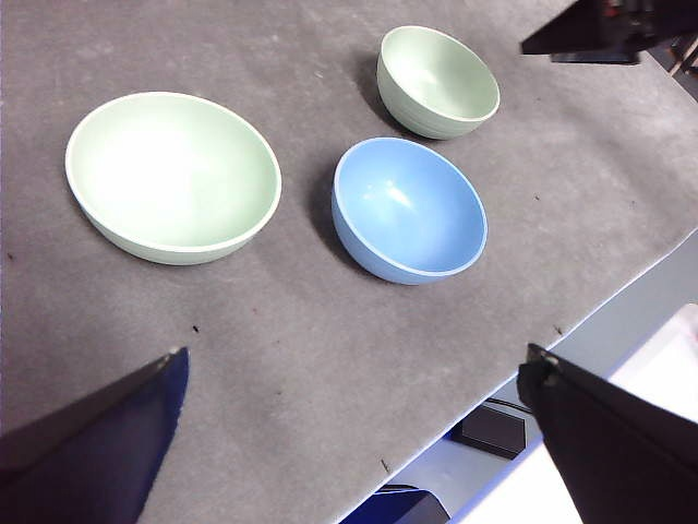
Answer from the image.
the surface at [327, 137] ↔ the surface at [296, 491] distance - 323 mm
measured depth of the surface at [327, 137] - 492 mm
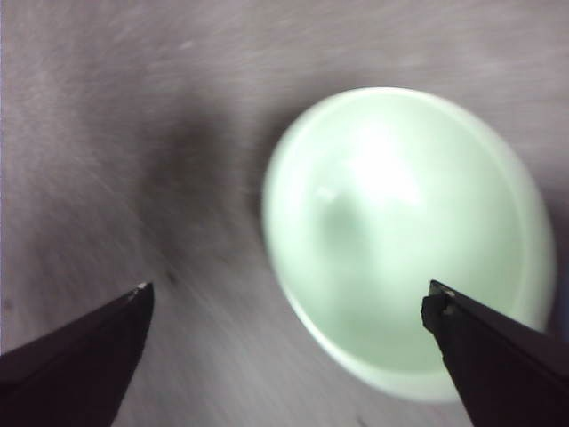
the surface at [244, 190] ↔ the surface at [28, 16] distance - 159 mm
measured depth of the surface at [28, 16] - 232 mm
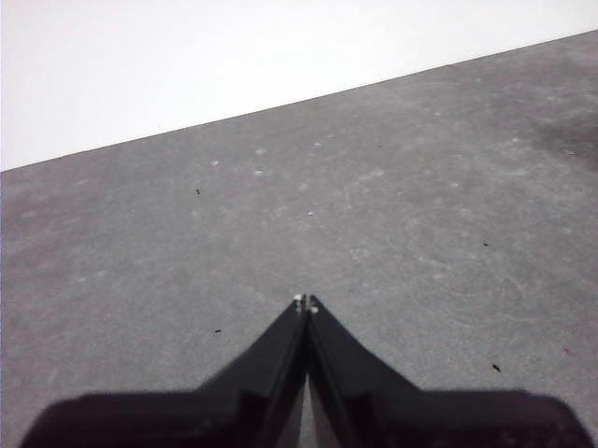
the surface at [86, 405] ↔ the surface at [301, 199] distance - 412 mm
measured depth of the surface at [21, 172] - 682 mm
